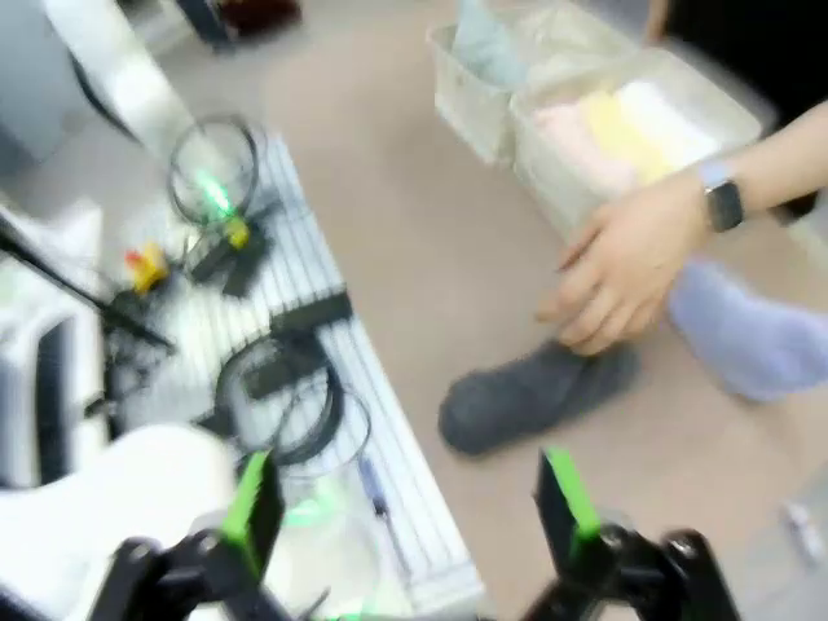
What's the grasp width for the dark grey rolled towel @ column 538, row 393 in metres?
0.077 m
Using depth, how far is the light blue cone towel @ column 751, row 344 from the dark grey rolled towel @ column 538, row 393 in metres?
0.218 m
